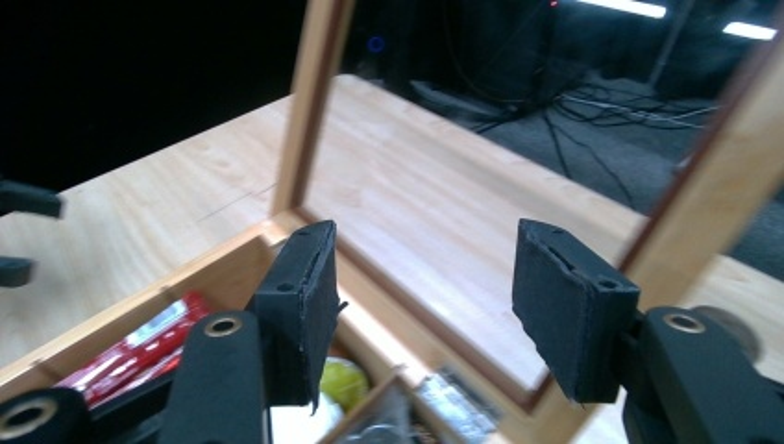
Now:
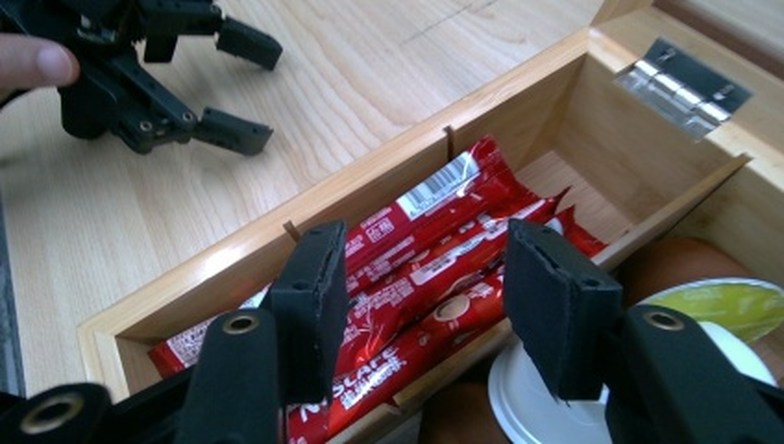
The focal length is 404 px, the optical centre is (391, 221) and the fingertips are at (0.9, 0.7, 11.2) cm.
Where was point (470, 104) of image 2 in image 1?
[182, 271]
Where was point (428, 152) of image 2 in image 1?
[149, 303]
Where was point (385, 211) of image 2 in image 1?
[117, 344]
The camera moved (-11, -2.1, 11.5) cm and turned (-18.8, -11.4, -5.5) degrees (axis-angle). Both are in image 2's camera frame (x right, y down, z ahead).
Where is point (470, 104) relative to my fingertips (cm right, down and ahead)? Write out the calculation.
Same point in image 1: (182, 271)
Lens distortion: small
Corrected for the turn = (182, 271) rotated by (18.8, 11.4, 5.5) degrees = (276, 122)
Parallax in x = 276 - 470 = -194 px
Pixels from centre = 276 - 391 = -115 px
Depth = (focal length * move right - pixels from centre * move ahead) / parallax = (404 * (-11) - (-115) * 11.5) / (-194) = (-4444 - (-1322.5)) / (-194) = -3121.5 / (-194) = 16.1 cm
Right of the camera = (x - centre x) * depth / focal length = (470 - 391) * 16.1 / 404 = 3.1 cm
Down from the camera = (y - centre y) * depth / focal length = (104 - 221) * 16.1 / 404 = -4.7 cm
Offset = (right, down, depth) - fingertips = (3.1, -4.7, 16.1) - (0.9, 0.7, 11.2) = (2.2, -5.4, 4.9) cm
Would the fingertips close on that exact spot? no
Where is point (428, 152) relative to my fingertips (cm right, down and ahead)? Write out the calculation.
Same point in image 1: (149, 303)
Lens distortion: small
Corrected for the turn = (149, 303) rotated by (18.8, 11.4, 5.5) degrees = (249, 150)
Parallax in x = 249 - 428 = -179 px
Pixels from centre = 249 - 391 = -142 px
Depth = (focal length * move right - pixels from centre * move ahead) / parallax = (404 * (-11) - (-142) * 11.5) / (-179) = (-4444 - (-1633)) / (-179) = -2811 / (-179) = 15.7 cm
Right of the camera = (x - centre x) * depth / focal length = (428 - 391) * 15.7 / 404 = 1.4 cm
Down from the camera = (y - centre y) * depth / focal length = (152 - 221) * 15.7 / 404 = -2.7 cm
Offset = (right, down, depth) - fingertips = (1.4, -2.7, 15.7) - (0.9, 0.7, 11.2) = (0.5, -3.4, 4.5) cm
Would the fingertips close on that exact spot? no
